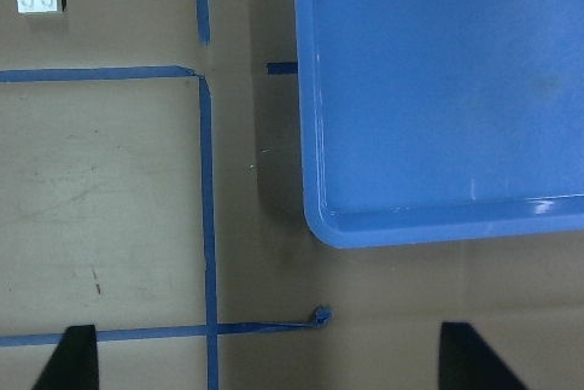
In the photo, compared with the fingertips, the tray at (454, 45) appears higher.
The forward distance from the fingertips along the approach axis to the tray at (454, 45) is 14.1 inches.
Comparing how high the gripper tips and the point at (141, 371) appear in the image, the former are higher.
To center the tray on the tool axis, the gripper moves 7.5 inches to the right and 3.7 inches up.
